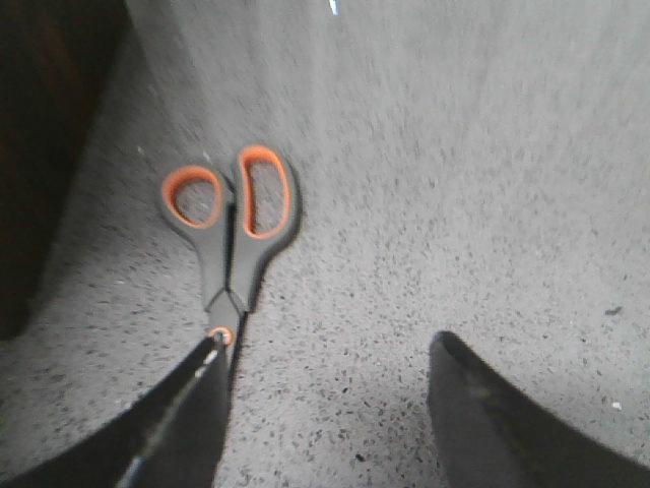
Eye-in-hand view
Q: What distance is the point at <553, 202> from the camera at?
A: About 11.2 inches.
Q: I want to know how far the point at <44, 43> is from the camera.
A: About 10.1 inches.
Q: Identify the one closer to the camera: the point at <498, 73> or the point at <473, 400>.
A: The point at <473, 400>.
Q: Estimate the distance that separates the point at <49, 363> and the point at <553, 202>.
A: About 10.8 inches.
